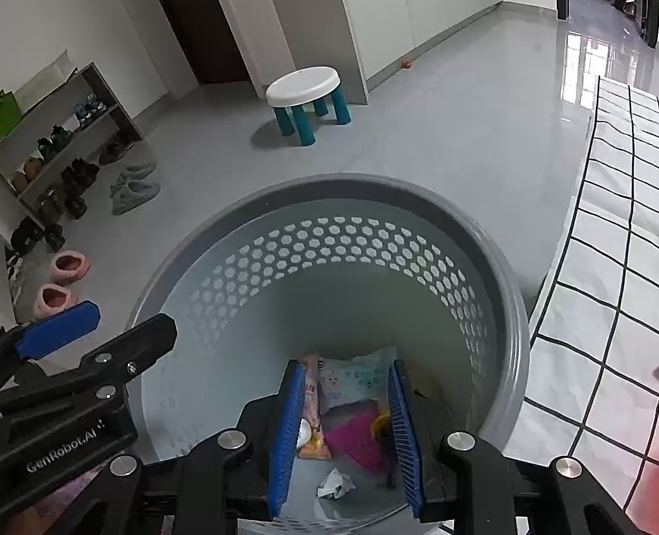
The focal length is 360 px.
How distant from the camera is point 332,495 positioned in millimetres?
321

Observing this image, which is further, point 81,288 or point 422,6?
point 422,6

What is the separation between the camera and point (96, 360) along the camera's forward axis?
0.112 meters

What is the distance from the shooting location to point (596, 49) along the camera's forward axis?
140.9 centimetres

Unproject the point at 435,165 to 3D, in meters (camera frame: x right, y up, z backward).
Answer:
(0.304, 0.299, -0.980)

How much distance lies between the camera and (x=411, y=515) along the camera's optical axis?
0.121m

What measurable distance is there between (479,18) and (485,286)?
8.437ft

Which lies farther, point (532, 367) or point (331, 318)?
point (331, 318)

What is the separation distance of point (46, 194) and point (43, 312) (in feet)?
3.083

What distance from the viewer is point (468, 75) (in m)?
1.316

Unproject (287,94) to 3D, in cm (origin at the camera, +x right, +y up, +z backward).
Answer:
(-13.8, 56.0, -106.0)

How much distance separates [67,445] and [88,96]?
2.226 meters

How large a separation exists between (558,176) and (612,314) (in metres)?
0.892

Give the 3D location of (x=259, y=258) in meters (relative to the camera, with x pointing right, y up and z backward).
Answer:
(-0.062, 0.009, -0.315)

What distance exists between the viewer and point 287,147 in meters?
1.225

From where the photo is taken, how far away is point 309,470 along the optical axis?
1.216ft

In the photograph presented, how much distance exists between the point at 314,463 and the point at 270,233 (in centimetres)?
26.9

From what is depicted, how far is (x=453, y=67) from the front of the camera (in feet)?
4.573

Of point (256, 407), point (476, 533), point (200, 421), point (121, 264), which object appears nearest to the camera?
point (476, 533)

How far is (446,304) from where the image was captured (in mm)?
270

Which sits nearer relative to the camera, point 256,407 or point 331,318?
point 256,407

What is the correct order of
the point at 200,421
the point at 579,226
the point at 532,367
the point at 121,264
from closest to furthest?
the point at 532,367, the point at 579,226, the point at 200,421, the point at 121,264

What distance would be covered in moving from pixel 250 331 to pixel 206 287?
0.075m
